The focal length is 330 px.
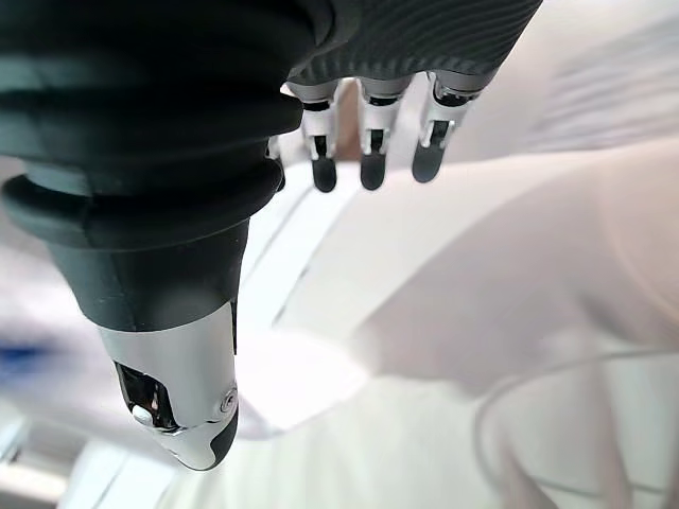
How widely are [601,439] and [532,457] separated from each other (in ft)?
0.191

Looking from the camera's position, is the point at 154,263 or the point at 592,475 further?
the point at 592,475

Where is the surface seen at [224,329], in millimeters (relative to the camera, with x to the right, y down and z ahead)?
(-24, 14, 79)

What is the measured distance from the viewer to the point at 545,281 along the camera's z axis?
31.1 cm

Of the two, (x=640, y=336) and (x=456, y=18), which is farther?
(x=640, y=336)

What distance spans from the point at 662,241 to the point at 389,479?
32.3 centimetres

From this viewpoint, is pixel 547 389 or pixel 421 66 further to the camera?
pixel 547 389

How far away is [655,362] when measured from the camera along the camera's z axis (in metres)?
0.274

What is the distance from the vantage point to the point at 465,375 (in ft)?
1.052

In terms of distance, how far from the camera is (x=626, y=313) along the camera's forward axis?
28.0cm

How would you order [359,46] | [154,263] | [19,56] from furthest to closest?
[359,46]
[154,263]
[19,56]

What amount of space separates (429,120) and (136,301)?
13.6cm

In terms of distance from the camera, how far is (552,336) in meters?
0.294

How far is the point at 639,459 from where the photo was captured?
0.908ft

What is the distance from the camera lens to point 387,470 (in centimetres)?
33.3

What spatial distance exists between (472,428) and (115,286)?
325 millimetres

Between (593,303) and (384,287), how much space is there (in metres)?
0.219

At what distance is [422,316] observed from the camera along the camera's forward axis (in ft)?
1.249

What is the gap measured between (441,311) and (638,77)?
906mm

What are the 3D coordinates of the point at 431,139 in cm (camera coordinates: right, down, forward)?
(4.8, -6.0, 15.4)

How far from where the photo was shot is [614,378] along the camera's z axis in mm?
279

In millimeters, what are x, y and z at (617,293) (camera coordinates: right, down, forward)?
(246, 20, 284)

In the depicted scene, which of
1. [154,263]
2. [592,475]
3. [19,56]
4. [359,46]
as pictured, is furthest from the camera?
[592,475]
